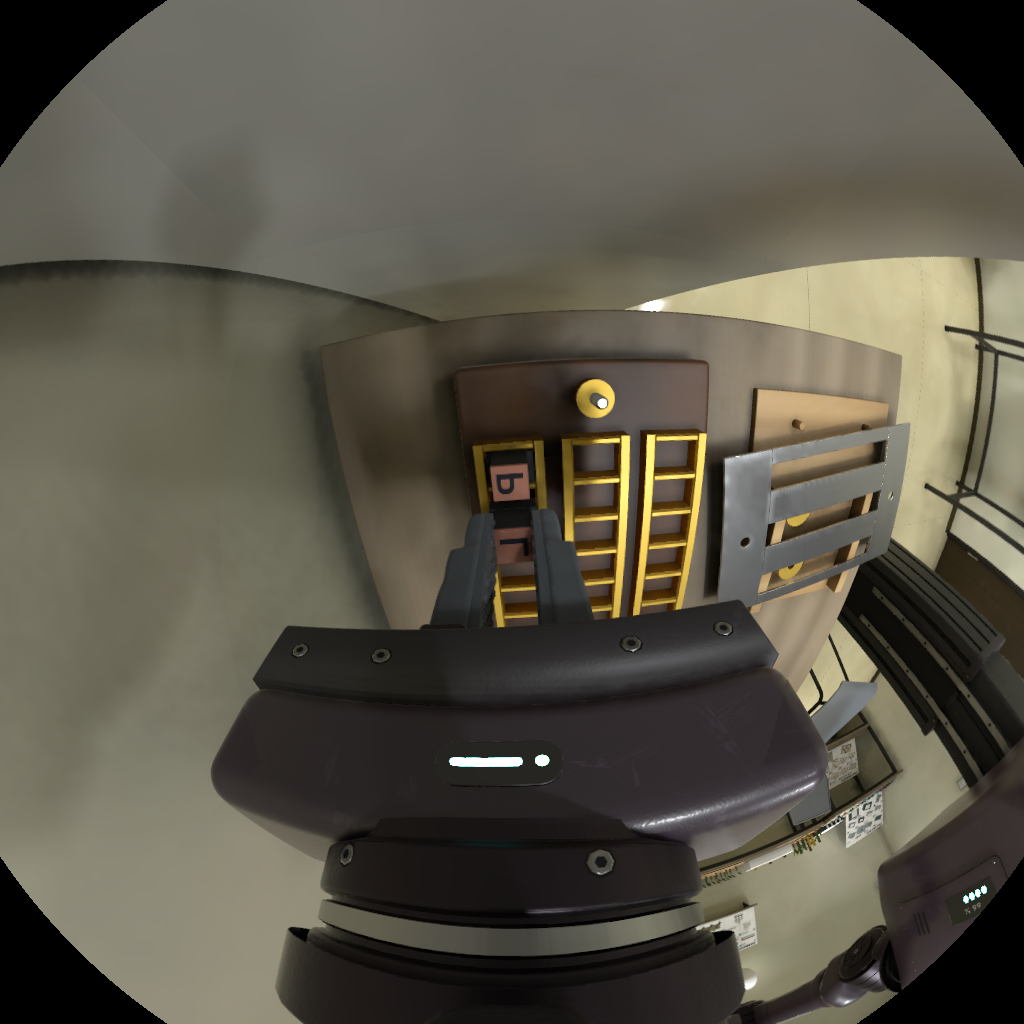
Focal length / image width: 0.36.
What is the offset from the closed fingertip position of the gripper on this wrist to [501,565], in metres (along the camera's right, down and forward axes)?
(-0.007, 0.022, 0.050)

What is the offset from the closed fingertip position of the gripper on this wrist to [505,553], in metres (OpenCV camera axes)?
(-0.004, 0.009, -0.008)

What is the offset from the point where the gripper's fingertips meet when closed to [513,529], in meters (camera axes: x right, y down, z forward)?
(0.000, -0.001, -0.012)

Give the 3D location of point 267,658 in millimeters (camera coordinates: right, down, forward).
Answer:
(-56, 33, 67)

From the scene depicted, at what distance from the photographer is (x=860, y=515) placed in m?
0.20

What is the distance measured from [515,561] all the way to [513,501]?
0.03m

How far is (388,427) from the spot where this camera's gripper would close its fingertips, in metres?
0.10

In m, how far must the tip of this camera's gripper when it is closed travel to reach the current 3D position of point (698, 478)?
0.10

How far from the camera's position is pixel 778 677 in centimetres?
5.1

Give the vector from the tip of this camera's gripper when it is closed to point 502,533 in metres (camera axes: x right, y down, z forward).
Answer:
(-0.005, 0.000, -0.013)

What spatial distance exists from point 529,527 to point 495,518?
0.058 ft

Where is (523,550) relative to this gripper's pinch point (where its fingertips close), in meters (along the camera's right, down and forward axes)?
(0.004, 0.008, -0.009)

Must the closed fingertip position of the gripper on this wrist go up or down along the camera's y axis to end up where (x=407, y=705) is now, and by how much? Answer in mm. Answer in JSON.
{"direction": "down", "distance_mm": 26}

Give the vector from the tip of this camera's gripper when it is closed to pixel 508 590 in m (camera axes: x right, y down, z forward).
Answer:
(-0.003, 0.036, 0.044)

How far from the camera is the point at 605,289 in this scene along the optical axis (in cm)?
32.6

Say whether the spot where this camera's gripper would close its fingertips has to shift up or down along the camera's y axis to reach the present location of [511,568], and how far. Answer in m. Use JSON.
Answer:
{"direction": "down", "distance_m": 0.024}

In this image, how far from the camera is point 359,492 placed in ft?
0.72

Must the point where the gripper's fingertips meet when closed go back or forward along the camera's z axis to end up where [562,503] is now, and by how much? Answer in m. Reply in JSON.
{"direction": "forward", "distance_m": 0.032}

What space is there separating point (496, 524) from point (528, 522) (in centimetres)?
1.3

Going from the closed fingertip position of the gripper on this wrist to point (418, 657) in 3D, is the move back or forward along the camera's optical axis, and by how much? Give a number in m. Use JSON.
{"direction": "back", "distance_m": 0.095}
